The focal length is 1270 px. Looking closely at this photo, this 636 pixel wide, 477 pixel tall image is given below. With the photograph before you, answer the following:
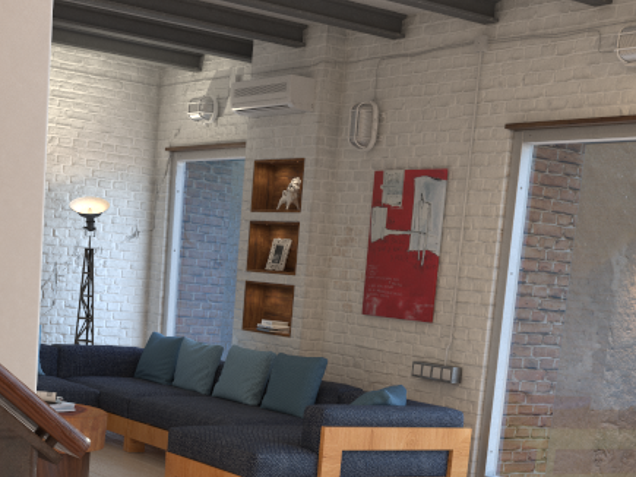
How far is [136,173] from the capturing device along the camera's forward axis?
11489mm

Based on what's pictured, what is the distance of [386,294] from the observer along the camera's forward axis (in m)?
8.61

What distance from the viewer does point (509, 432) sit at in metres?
7.68

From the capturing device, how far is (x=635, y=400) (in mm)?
6908

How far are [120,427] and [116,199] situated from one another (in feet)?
9.35

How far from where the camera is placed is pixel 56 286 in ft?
36.3

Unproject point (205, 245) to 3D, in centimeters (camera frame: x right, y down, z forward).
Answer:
(-94, 6, 1095)

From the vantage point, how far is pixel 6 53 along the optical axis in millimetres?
3001

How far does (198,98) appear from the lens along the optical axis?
35.2ft

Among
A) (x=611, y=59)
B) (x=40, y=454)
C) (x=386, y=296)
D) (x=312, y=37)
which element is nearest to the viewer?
(x=40, y=454)

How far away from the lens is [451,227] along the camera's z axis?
819 cm

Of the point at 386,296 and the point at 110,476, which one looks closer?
the point at 110,476

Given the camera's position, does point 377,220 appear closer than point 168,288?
Yes

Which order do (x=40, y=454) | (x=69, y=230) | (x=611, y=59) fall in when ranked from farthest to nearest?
(x=69, y=230)
(x=611, y=59)
(x=40, y=454)

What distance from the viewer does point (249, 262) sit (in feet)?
32.3

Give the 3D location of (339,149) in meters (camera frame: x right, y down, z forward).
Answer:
(0.15, -0.59, 9.27)

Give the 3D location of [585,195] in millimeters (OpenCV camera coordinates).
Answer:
(1504, -230, 7404)

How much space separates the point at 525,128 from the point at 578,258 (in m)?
0.84

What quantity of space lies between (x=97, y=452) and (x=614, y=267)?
12.6ft

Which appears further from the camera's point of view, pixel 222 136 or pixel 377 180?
pixel 222 136

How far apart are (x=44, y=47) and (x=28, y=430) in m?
1.29

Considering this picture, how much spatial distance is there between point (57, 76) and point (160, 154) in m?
1.07

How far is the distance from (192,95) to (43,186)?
8138mm
